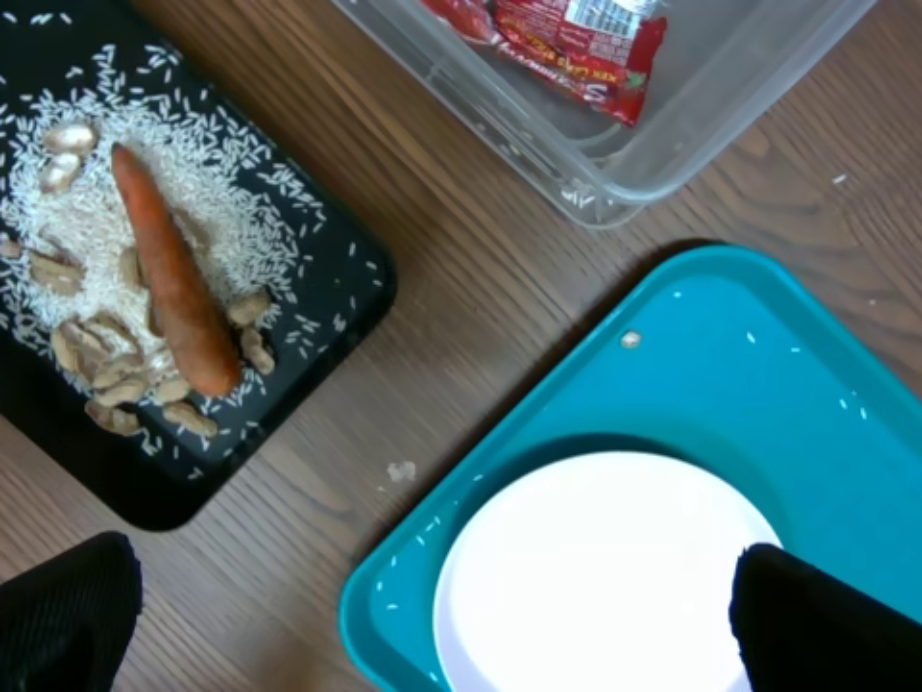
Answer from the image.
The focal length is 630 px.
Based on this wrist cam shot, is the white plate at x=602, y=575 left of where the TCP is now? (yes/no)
No
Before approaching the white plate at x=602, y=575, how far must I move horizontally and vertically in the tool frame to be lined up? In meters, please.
0.087 to the right, 0.183 down
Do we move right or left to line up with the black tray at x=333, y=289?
left
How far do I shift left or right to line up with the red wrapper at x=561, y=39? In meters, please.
0.054 to the right
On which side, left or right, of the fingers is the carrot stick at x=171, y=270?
left
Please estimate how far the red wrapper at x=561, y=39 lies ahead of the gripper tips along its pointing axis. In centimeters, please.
23.5
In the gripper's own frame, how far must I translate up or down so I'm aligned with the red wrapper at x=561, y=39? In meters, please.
0.074 up
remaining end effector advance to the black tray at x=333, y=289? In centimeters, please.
22.8
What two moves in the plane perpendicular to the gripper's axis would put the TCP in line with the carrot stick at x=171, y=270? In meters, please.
0.129 to the left, 0.026 down
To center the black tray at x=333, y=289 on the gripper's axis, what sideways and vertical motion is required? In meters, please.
0.054 to the left, 0.041 down
